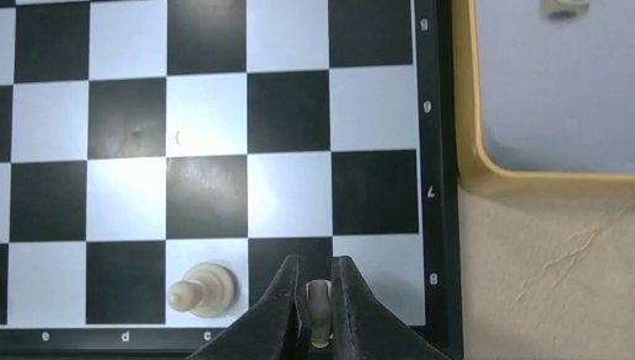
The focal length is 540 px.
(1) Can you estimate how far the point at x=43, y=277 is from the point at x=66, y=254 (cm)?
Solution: 1.3 cm
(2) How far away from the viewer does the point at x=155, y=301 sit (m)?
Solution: 0.198 m
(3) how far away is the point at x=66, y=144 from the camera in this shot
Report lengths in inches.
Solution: 8.3 in
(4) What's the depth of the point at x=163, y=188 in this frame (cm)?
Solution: 20.4 cm
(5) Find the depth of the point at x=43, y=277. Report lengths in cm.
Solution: 20.3 cm
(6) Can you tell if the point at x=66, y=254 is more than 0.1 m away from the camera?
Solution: Yes
